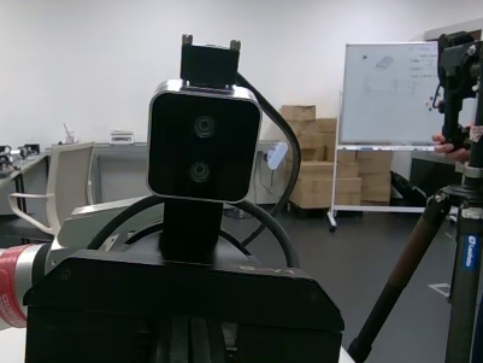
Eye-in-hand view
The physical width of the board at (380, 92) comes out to 0.82 meters.
